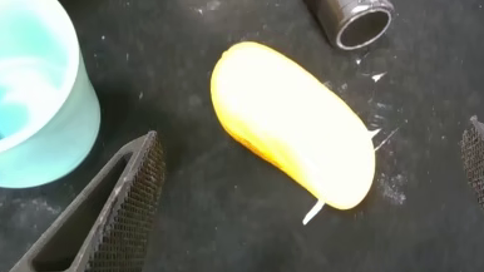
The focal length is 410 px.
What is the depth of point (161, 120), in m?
0.256
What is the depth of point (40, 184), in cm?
22.8
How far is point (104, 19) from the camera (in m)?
0.262
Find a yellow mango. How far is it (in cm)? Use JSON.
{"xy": [282, 115], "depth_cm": 22.9}
